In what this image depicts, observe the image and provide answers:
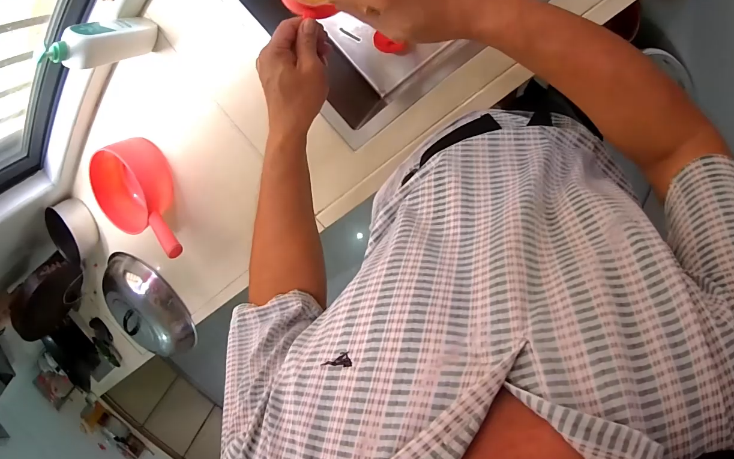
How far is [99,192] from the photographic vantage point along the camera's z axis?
723mm

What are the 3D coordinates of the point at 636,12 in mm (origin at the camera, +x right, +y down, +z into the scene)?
(820, -634, 750)

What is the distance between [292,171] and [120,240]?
89.3cm

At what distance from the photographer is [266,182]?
0.393 metres

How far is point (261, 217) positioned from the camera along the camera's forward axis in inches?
16.03

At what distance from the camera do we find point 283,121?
365 mm

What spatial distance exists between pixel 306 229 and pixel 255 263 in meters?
0.073

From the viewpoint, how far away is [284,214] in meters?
0.393

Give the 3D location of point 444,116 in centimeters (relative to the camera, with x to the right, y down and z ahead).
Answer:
(11.8, -17.0, 53.3)

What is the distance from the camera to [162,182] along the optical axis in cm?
69.9

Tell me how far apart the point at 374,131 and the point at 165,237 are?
1.496 feet

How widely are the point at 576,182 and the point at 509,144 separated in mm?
83

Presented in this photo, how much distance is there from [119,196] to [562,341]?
3.055 feet

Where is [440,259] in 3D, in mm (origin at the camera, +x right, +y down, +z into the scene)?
(53, 22, 263)

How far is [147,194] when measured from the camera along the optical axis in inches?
25.89

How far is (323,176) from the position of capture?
0.646 metres

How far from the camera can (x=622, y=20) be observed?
0.780 m
